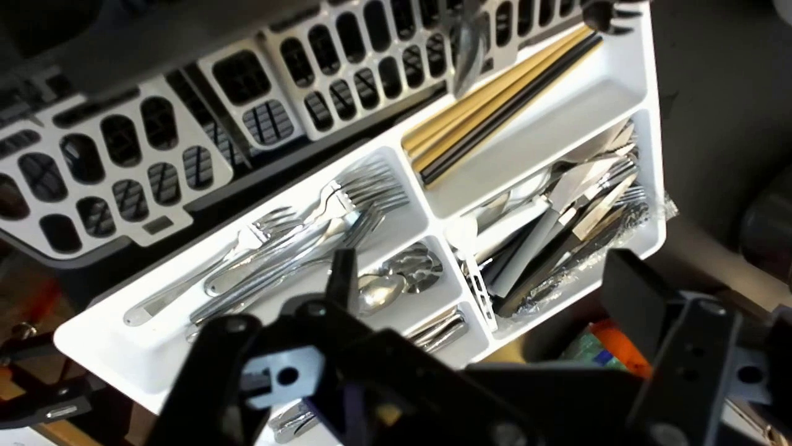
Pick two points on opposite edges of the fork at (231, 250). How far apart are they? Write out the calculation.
Actual size ≈ 16.3 cm
Endpoints: (123, 321), (292, 211)
Size in pixels = √((292 − 123)² + (321 − 211)²) = 202 px
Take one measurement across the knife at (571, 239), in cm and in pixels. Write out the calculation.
Actual size ≈ 19.5 cm
Endpoints: (496, 313), (636, 177)
Size in pixels = √((636 − 496)² + (313 − 177)²) = 195 px
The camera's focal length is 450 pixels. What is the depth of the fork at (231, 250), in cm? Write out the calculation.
Depth = focal length × actual size / size in pixels = 450 × 16.3 / 202 = 36.3 cm
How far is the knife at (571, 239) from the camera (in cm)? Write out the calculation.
Depth = focal length × actual size / size in pixels = 450 × 19.5 / 195 = 45.0 cm
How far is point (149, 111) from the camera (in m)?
0.176
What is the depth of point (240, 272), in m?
0.381
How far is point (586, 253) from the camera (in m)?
0.477
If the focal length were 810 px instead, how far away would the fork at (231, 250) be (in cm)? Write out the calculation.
Depth = focal length × actual size / size in pixels = 810 × 16.3 / 202 = 65.4 cm
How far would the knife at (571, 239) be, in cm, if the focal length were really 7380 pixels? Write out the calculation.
Depth = focal length × actual size / size in pixels = 7380 × 19.5 / 195 = 738.0 cm
